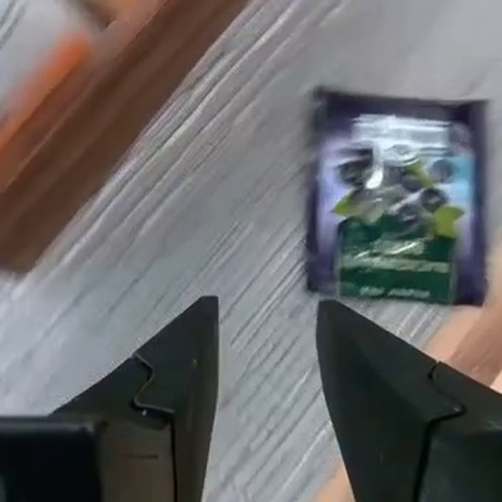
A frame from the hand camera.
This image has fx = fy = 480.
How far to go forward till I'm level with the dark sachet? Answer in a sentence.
Measured along the approach axis, the fingertips are short of the dark sachet by 68 millimetres.
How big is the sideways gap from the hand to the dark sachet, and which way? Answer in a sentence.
Measured sideways from the fingers, the position of the dark sachet is 47 millimetres right.
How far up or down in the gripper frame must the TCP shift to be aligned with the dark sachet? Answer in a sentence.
For the arm to point straight at the dark sachet, its up/down shift in the gripper's own frame is 11 millimetres up.
